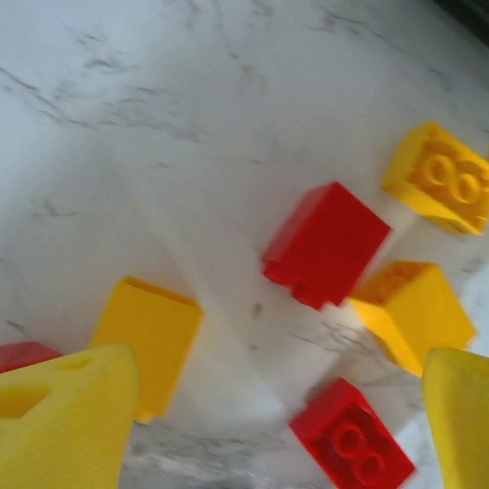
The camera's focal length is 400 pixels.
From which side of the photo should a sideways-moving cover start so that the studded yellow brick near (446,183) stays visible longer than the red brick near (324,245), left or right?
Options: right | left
left
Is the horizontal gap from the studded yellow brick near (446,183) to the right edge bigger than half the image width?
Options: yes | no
no
